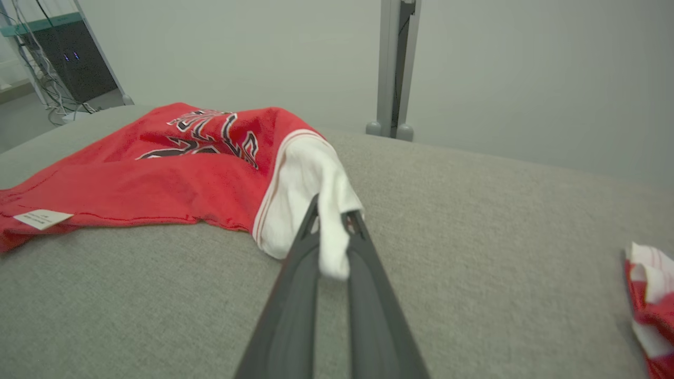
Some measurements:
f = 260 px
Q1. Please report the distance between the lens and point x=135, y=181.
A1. 24.4 cm

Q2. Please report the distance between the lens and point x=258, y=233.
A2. 18.4 cm

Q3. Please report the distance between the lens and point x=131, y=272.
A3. 18.8 cm

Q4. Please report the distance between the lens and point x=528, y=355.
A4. 13.6 cm

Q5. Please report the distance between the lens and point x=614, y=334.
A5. 14.0 cm

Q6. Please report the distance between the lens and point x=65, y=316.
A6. 16.5 cm

